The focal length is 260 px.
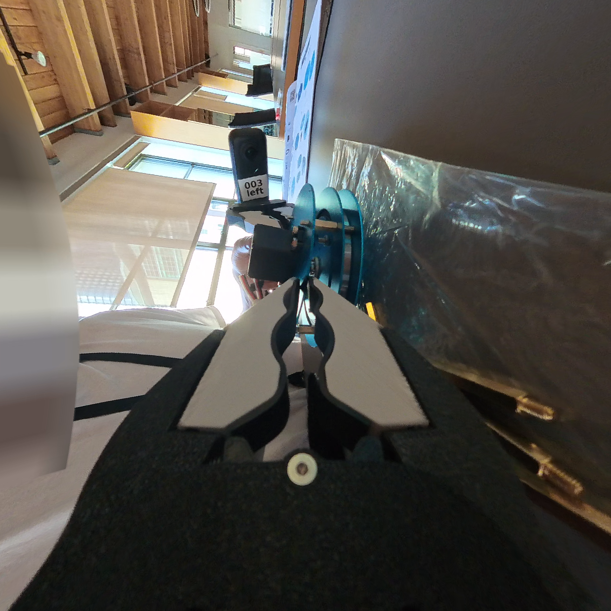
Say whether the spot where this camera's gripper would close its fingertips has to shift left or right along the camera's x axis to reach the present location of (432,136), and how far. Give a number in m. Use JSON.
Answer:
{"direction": "right", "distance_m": 0.057}

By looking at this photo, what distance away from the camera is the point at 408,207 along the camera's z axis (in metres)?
0.13

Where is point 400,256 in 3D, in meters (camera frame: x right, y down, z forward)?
(0.049, -0.025, 0.133)

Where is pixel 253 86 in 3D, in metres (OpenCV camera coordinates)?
(-0.511, -2.150, 2.516)

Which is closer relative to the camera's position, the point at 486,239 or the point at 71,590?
the point at 71,590

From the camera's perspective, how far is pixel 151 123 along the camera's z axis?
13.283ft

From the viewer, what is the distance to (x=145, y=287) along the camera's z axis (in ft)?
7.03

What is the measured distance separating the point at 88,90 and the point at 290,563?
17.701 ft

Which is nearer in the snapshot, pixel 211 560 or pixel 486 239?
pixel 211 560

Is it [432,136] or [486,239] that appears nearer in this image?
[486,239]

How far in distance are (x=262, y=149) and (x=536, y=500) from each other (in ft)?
1.20

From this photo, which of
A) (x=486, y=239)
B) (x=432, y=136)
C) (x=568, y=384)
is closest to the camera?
(x=568, y=384)

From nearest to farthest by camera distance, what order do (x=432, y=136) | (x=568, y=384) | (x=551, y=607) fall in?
(x=551, y=607) → (x=568, y=384) → (x=432, y=136)

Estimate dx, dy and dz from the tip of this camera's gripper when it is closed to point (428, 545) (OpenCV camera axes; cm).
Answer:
(2.1, 5.4, -11.0)

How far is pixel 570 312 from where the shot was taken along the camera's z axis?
0.06m

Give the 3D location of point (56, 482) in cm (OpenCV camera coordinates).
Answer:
(-19.0, 13.5, 19.5)

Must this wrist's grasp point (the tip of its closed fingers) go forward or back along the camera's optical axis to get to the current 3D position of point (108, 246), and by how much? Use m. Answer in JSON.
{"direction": "forward", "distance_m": 2.188}

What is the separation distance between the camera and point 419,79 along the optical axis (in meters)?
0.12

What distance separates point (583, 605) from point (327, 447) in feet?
0.65

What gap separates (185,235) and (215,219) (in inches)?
32.99

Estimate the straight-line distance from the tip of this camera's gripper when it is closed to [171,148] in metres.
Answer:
5.40

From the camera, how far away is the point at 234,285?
2.71 meters

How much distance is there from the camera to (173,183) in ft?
11.15

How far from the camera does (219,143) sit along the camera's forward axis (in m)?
4.30

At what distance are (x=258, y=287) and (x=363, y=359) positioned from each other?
192mm

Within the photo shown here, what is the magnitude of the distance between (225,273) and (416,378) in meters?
2.89

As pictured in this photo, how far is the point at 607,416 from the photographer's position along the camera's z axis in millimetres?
53
